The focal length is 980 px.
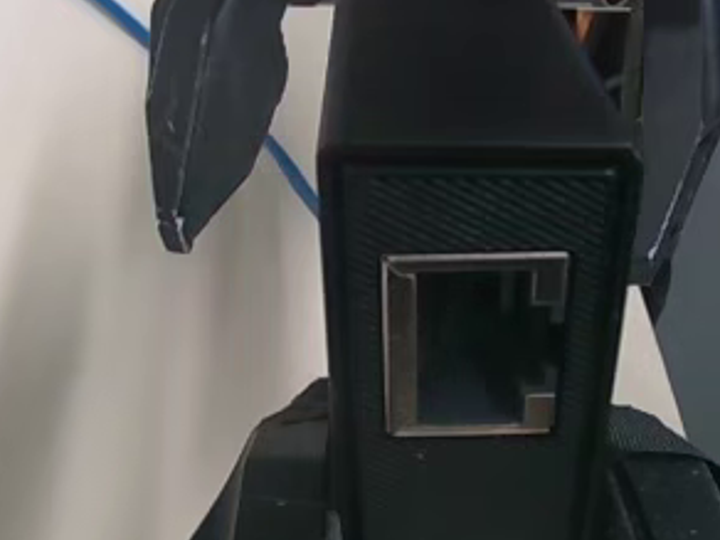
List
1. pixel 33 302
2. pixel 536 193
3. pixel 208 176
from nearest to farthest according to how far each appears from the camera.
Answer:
pixel 536 193 < pixel 208 176 < pixel 33 302

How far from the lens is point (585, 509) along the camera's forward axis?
7.2 centimetres

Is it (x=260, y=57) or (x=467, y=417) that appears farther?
(x=260, y=57)

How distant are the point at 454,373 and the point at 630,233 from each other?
0.050 ft

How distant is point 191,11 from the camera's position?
0.145 meters

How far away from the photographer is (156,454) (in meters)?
0.243

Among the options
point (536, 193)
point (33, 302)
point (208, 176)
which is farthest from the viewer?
point (33, 302)

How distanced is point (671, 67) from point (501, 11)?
55 millimetres

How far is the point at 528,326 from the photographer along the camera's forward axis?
0.220 feet

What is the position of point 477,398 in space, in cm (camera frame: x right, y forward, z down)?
(0.8, 6.9, 0.9)

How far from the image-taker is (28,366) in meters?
0.252

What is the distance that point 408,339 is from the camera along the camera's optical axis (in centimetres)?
6.8

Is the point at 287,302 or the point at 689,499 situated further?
the point at 287,302

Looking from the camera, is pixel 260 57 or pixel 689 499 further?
pixel 260 57

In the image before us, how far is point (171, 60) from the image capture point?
0.463 ft

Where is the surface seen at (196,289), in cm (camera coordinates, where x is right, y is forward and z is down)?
(-4.9, 29.1, 0.6)

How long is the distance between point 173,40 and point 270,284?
0.539 feet

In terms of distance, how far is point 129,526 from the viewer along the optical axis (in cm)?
22.6

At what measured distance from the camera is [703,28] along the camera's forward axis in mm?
133

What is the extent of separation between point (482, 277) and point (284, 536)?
0.077ft

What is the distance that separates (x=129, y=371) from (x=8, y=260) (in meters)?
0.052

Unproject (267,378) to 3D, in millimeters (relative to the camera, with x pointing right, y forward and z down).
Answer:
(-26, 273, 31)

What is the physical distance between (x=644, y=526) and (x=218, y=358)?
0.213 metres
